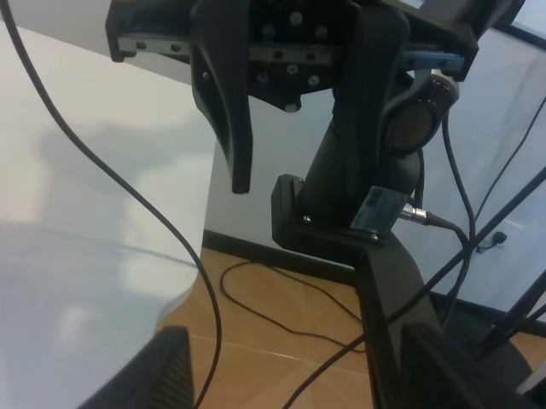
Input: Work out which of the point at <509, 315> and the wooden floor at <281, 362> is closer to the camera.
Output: The wooden floor at <281, 362>.
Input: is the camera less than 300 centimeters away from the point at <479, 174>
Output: yes
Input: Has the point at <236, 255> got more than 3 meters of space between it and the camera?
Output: no
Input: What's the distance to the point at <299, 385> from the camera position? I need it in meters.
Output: Somewhere near 1.442 meters.
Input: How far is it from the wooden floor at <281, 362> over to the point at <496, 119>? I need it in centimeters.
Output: About 88.5 centimeters apart.
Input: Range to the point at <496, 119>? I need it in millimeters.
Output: 1386 millimeters from the camera.
